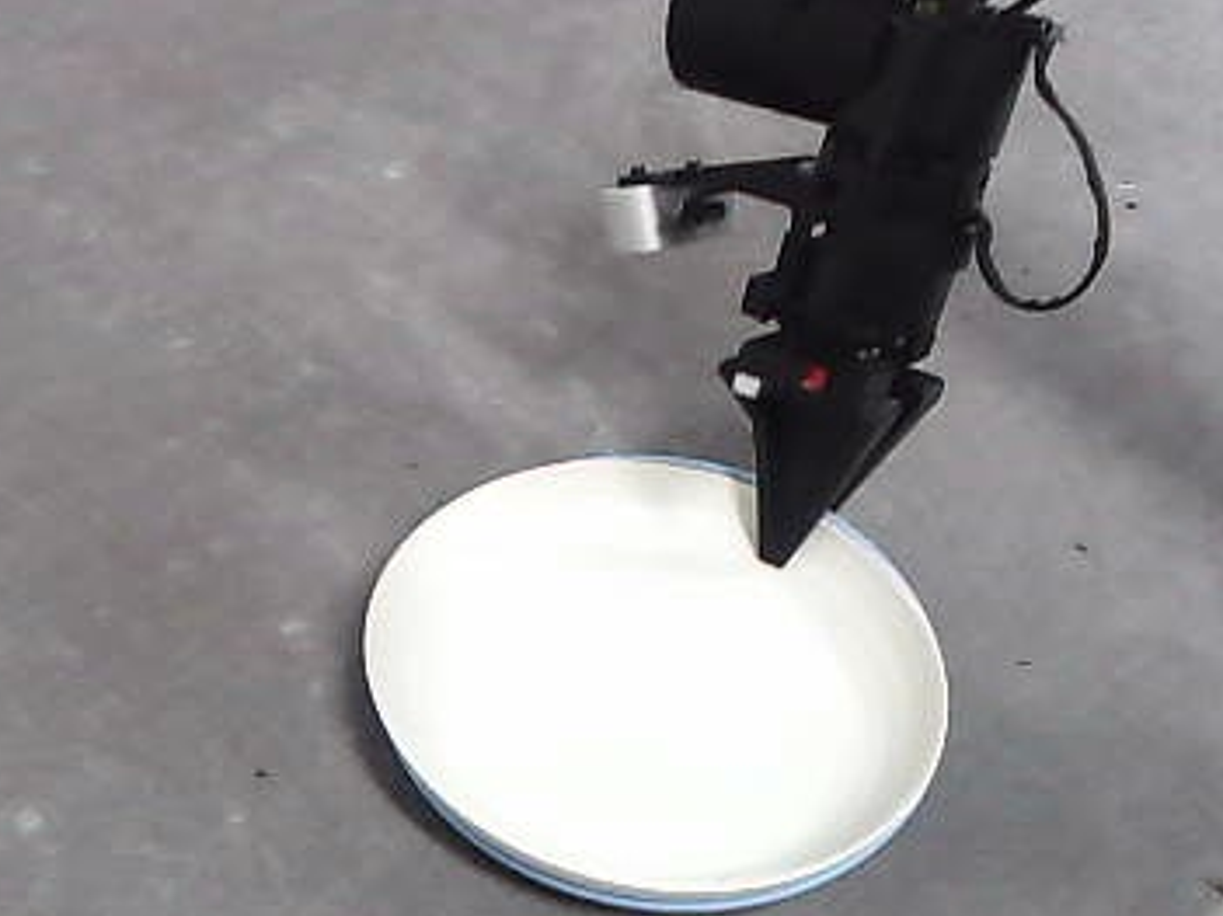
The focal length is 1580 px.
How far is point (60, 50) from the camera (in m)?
0.845
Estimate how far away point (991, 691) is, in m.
0.591
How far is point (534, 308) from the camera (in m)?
0.725
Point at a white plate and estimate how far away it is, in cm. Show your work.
Location: (663, 722)
Endpoints: (371, 684), (945, 684)
Apparent size = 945 − 371 = 574 px
True size ≈ 20.4 cm
Distance = focal length × true size / apparent size = 1580 × 20.4 / 574 = 56.2 cm
